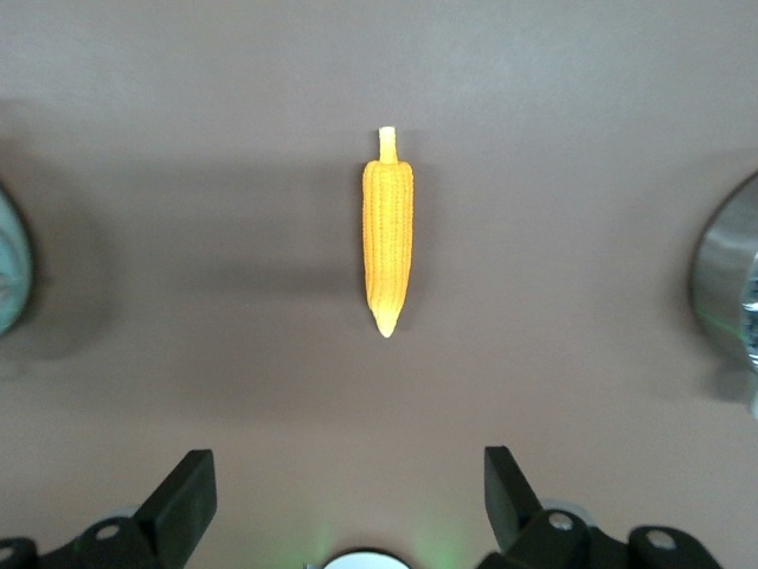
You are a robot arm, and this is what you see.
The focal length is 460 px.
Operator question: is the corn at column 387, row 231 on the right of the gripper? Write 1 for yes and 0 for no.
1
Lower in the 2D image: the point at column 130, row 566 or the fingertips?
the point at column 130, row 566
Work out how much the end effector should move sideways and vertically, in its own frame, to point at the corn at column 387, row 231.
1.9 centimetres right, 7.9 centimetres up
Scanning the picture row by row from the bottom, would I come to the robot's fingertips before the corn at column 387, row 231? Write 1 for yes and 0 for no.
1
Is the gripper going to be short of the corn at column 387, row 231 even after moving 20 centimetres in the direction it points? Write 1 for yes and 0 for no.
1
